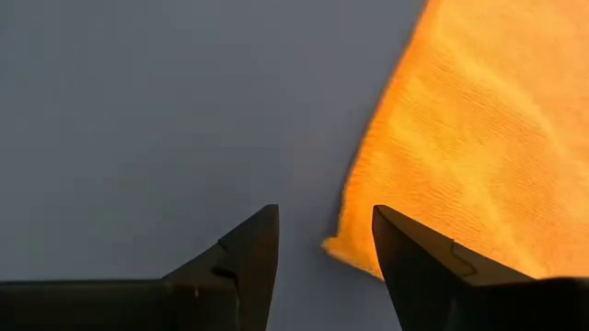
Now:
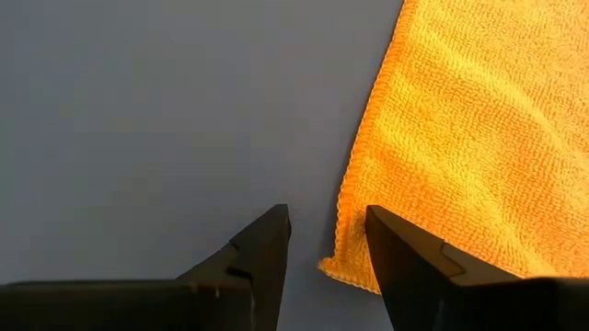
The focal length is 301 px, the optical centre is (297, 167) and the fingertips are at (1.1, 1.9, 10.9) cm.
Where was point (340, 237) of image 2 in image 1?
[344, 221]
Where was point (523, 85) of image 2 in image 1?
[534, 94]
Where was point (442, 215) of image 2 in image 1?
[441, 210]
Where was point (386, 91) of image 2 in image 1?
[399, 91]
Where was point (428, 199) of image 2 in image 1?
[429, 194]
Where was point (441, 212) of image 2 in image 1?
[440, 207]
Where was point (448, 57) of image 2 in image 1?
[463, 63]
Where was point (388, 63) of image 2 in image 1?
[404, 65]
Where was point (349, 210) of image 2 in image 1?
[354, 197]
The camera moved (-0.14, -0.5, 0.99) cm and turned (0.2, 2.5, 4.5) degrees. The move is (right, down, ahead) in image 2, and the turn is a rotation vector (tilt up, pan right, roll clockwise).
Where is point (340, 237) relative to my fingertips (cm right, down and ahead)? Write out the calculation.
Same point in image 1: (344, 221)
Lens distortion: small
Corrected for the turn = (344, 221) rotated by (-0.2, -2.5, -4.5) degrees = (335, 218)
Shift in y = 218 - 237 = -19 px
Pixels from centre = 218 - 167 = 51 px
Depth = (focal length * move down - pixels from centre * move ahead) / shift = (301 * (-0.5) - 51 * 0.99) / (-19) = (-150.5 - 50.49) / (-19) = -200.99 / (-19) = 10.6 cm
Right of the camera = (x - centre x) * depth / focal length = (340 - 297) * 10.6 / 301 = 1.5 cm
Down from the camera = (y - centre y) * depth / focal length = (237 - 167) * 10.6 / 301 = 2.5 cm
Offset = (right, down, depth) - fingertips = (1.5, 2.5, 10.6) - (1.1, 1.9, 10.9) = (0.4, 0.6, -0.3) cm
Would closing now pinch that exact spot? yes
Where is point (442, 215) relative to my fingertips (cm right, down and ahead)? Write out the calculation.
Same point in image 1: (441, 210)
Lens distortion: small
Corrected for the turn = (441, 210) rotated by (-0.2, -2.5, -4.5) degrees = (428, 200)
Shift in y = 200 - 215 = -15 px
Pixels from centre = 200 - 167 = 33 px
Depth = (focal length * move down - pixels from centre * move ahead) / shift = (301 * (-0.5) - 33 * 0.99) / (-15) = (-150.5 - 32.67) / (-15) = -183.17 / (-15) = 12.2 cm
Right of the camera = (x - centre x) * depth / focal length = (442 - 297) * 12.2 / 301 = 5.9 cm
Down from the camera = (y - centre y) * depth / focal length = (215 - 167) * 12.2 / 301 = 1.9 cm
Offset = (right, down, depth) - fingertips = (5.9, 1.9, 12.2) - (1.1, 1.9, 10.9) = (4.8, 0.0, 1.3) cm
Would closing now pinch that exact spot? maybe
